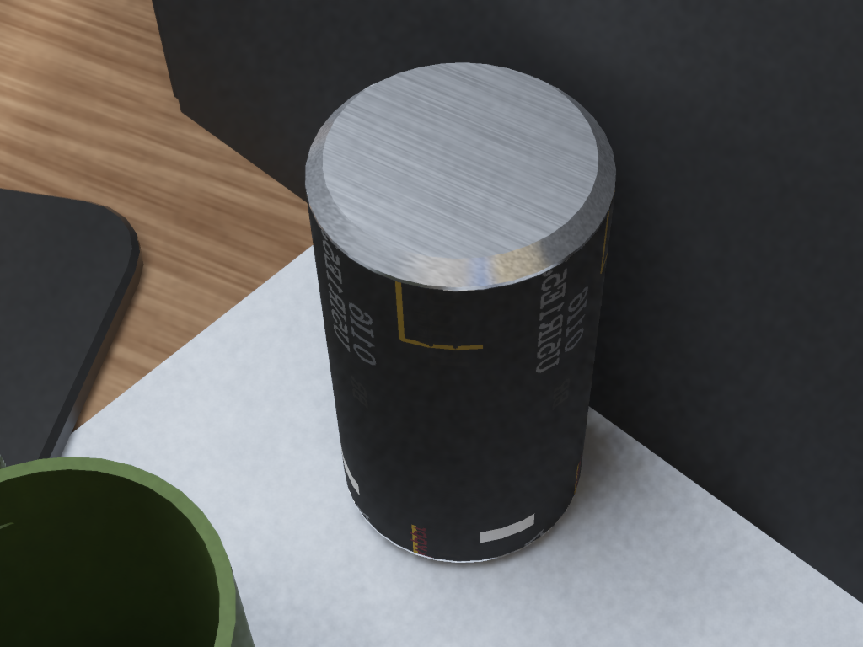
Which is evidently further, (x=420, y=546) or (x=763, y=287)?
(x=420, y=546)

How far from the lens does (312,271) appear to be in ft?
1.39

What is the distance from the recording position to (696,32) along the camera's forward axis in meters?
0.27

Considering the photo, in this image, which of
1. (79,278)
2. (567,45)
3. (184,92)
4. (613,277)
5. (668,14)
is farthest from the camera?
(184,92)

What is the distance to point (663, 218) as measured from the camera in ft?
1.02

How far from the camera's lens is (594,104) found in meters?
0.30

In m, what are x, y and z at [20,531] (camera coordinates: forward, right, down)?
(0.280, -0.086, 0.043)

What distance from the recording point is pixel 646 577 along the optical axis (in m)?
0.35

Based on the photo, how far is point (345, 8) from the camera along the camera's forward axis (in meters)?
0.35

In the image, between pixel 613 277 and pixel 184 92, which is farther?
pixel 184 92

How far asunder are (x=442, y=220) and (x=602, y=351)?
109 mm

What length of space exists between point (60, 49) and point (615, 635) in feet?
0.98

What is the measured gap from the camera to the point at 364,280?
0.27 m

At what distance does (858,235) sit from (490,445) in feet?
0.31

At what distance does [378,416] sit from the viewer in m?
0.31

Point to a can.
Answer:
(461,301)

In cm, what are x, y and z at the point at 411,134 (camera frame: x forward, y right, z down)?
(28.6, -0.4, -4.0)

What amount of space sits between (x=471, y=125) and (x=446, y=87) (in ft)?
0.04
